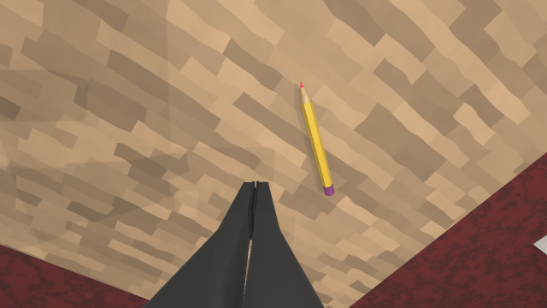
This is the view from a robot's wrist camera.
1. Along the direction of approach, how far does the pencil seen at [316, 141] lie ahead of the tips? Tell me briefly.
Roughly 0.073 metres.
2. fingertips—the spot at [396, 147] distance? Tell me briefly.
Estimated at 0.142 metres.
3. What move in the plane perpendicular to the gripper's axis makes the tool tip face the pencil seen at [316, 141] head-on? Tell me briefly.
It needs 0.044 metres right and 0.001 metres up.
